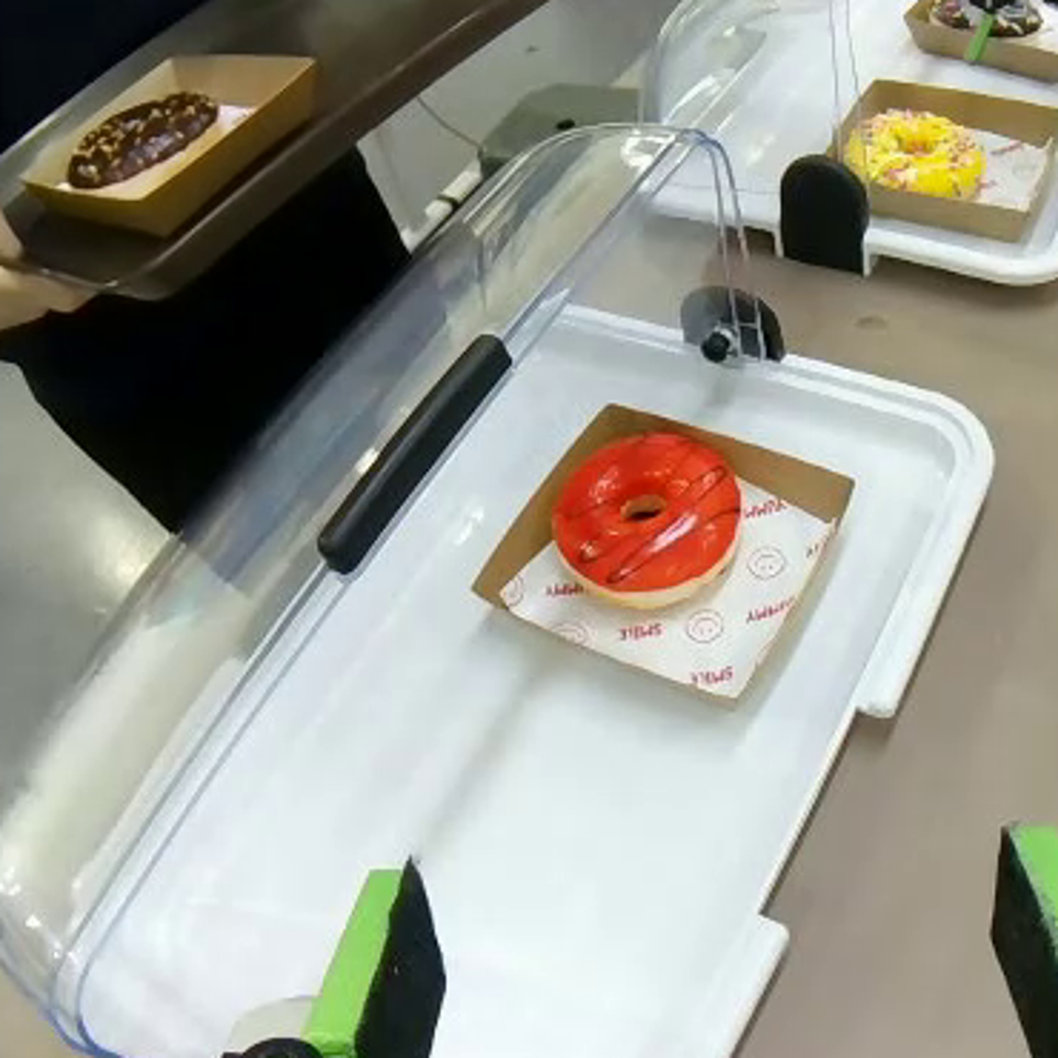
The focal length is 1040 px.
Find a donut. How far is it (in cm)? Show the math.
Location: (647, 513)
Edge pixels: (553, 520), (739, 520)
Apparent size = 739 - 553 = 186 px
Real size ≈ 8.8 cm
Distance = focal length * real size / apparent size = 1040 * 8.8 / 186 = 49.2 cm
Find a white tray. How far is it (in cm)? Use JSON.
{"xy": [596, 819], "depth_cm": 44.0}
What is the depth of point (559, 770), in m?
0.46
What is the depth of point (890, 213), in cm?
62.0
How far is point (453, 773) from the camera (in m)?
0.46
